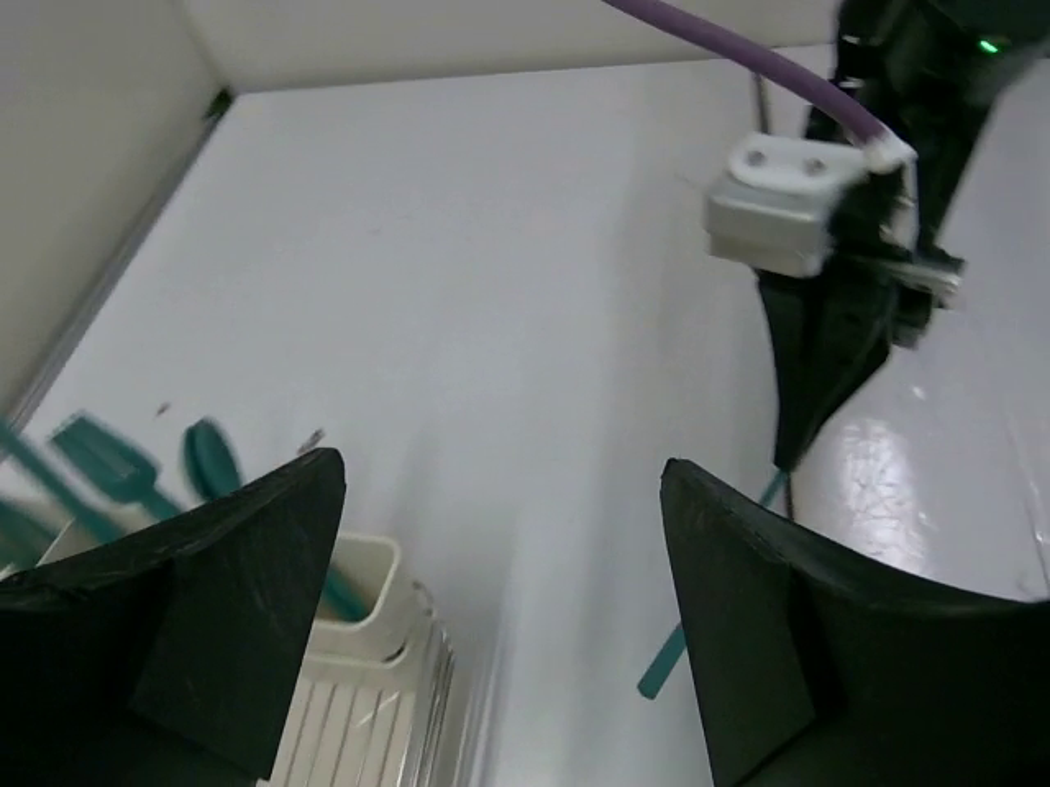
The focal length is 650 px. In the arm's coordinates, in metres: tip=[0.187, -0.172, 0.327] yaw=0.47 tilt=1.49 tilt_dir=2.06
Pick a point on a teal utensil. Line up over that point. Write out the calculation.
Teal utensil: at (107, 459)
Where the gripper would land: (604, 707)
Offset right in the image ≈ -0.204 m
Offset up in the image ≈ 0.070 m
Image right, in the arm's axes = (cos(yaw), sin(yaw)) = (cos(0.47), sin(0.47)) = (0.892, 0.453)
Image up, in the arm's axes = (-sin(yaw), cos(yaw)) = (-0.453, 0.892)
Move = offset right · image right + offset up · image up = -0.204 · (0.892, 0.453) + 0.070 · (-0.453, 0.892) = (-0.214, -0.030) m
New position = tip + move = (0.187, -0.172) + (-0.214, -0.030) = (-0.027, -0.202) m
Length of the move = √((-0.214)² + (-0.030)²) = 0.216 m
Lined up before moving (within 0.02 m)? 0.216 ≥ 0.02, so no
